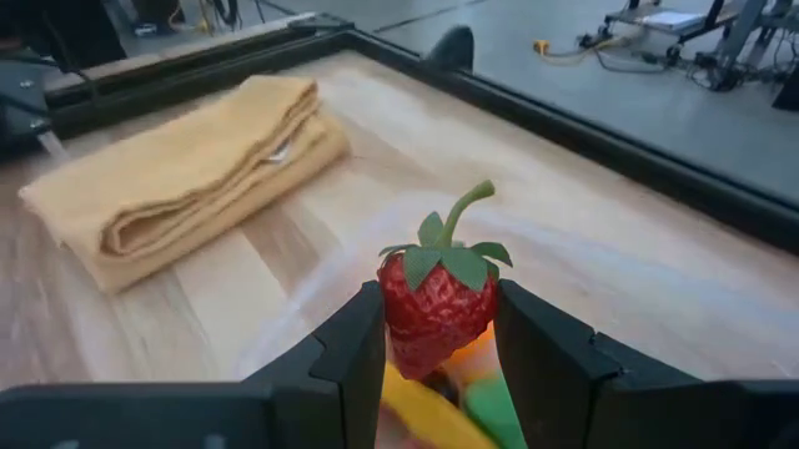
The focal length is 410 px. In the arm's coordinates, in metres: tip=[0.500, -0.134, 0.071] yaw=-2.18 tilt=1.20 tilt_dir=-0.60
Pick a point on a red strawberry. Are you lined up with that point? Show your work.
Red strawberry: pixel (436, 293)
Where the gripper would land if it went straight down: (439, 296)
Error right in the image ≈ -0.001 m
Error up in the image ≈ -0.006 m
Image right, in the arm's axes = (cos(yaw), sin(yaw)) = (cos(-2.18), sin(-2.18)) = (-0.572, -0.820)
Image up, in the arm's axes = (-sin(yaw), cos(yaw)) = (0.820, -0.572)
Move = error right × image right + error up × image up = -0.001 × (-0.572, -0.820) + (-0.006) × (0.820, -0.572) = (-0.004, 0.004) m
Goal = tip + move = (0.500, -0.134) + (-0.004, 0.004) = (0.496, -0.130) m
Length of the move = √((-0.004)² + 0.004²) = 0.006 m
Lined up (within 0.02 m)? 0.006 < 0.02, so yes
